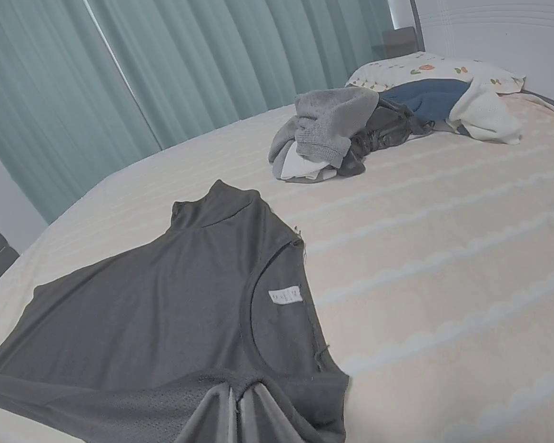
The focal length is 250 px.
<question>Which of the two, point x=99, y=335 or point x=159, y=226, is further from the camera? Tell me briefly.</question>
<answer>Point x=159, y=226, by depth.</answer>
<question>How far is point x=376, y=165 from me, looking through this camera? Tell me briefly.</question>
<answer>44.1 cm.</answer>
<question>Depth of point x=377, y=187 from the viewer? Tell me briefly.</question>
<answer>The depth is 38.0 cm.</answer>
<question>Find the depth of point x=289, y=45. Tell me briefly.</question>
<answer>135.4 cm.</answer>
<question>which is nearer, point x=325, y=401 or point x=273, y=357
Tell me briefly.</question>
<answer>I'd say point x=325, y=401.</answer>
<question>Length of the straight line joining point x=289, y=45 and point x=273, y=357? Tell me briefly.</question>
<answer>~165.4 cm</answer>
